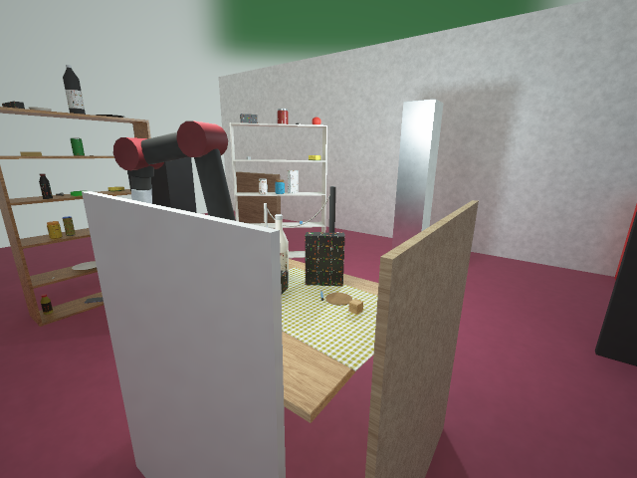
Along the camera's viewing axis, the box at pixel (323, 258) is 1.28 m out.
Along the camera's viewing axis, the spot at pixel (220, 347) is 0.61 m out.
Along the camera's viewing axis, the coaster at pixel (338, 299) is 1.18 m out.
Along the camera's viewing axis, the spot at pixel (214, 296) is 0.58 m out.
